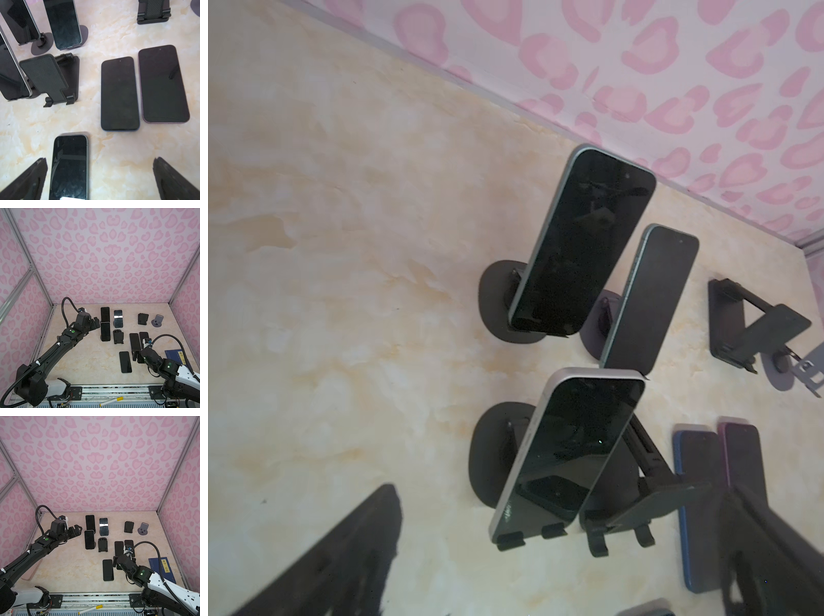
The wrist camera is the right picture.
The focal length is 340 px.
Looking at this frame, should the TCP go left to align with the phone at column 574, row 453? Answer yes or no.
Answer: no
tcp to the phone at column 574, row 453 along the approach axis, how far
Tell me briefly.
Answer: 10.3 cm from the fingertips.
